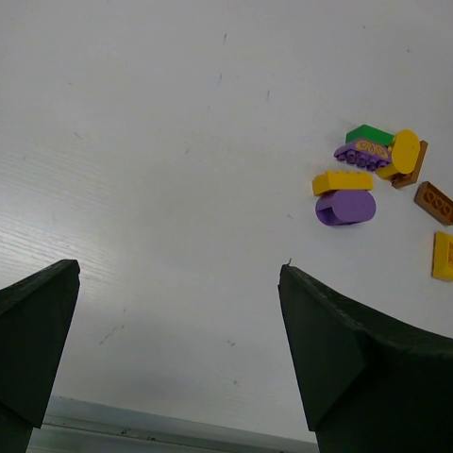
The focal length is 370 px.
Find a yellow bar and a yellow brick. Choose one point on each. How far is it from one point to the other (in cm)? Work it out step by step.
Yellow bar: at (342, 181), depth ≈ 42.9 cm
Yellow brick: at (448, 256), depth ≈ 47.7 cm
Offset across the image ≈ 18.4 cm
Depth offset = 47.7 − 42.9 = 4.8 cm
Distance = √(offset across the image² + depth offset²) = √(18.4² + 4.8²) = 19.0 cm
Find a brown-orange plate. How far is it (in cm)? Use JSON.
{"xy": [436, 202], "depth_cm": 50.2}
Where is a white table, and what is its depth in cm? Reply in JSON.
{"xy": [125, 142], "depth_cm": 38.9}
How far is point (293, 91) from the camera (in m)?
0.465
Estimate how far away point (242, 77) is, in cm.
44.5
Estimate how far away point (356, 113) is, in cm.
49.1
